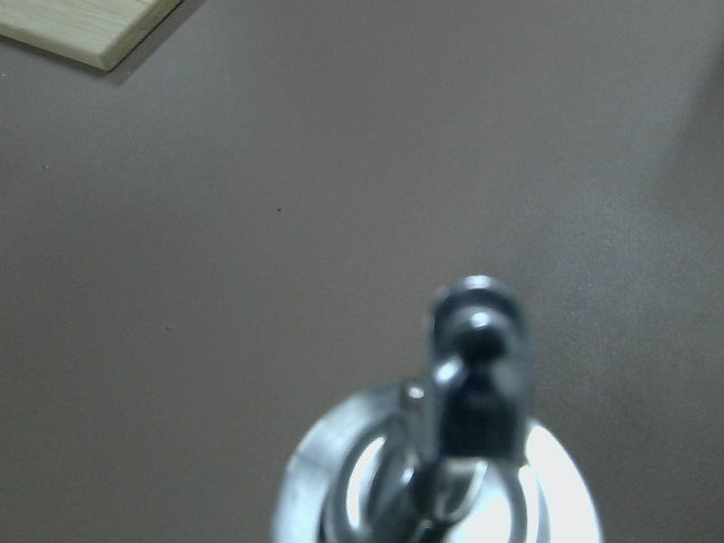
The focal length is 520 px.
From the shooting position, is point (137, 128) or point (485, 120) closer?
point (485, 120)

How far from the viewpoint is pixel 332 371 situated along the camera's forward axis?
0.27 meters

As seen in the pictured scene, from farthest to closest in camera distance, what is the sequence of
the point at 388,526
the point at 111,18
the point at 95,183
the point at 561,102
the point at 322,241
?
the point at 111,18 > the point at 95,183 > the point at 561,102 > the point at 322,241 > the point at 388,526

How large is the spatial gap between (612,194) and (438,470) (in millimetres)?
184

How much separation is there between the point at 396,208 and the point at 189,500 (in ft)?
0.62

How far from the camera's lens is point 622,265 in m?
0.27

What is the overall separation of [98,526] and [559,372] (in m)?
0.23

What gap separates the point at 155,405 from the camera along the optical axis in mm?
272

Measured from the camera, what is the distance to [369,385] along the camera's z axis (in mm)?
260

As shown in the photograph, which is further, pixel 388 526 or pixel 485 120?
pixel 485 120

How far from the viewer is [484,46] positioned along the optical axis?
1.200ft

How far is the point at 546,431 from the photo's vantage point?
0.780 ft

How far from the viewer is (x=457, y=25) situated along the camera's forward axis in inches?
15.00

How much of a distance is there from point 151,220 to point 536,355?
244 millimetres

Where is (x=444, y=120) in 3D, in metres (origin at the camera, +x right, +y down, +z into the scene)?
(0.052, -0.097, 0.338)

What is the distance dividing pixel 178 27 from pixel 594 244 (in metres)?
0.36

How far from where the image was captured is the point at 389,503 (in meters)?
0.20

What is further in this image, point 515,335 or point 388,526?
point 515,335

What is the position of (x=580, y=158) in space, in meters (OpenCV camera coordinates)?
(0.128, -0.065, 0.309)

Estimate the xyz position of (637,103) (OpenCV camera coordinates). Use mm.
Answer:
(169, -103, 322)

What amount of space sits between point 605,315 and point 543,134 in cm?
12.2

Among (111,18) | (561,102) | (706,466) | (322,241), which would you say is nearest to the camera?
(706,466)

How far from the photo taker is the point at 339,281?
0.958 feet
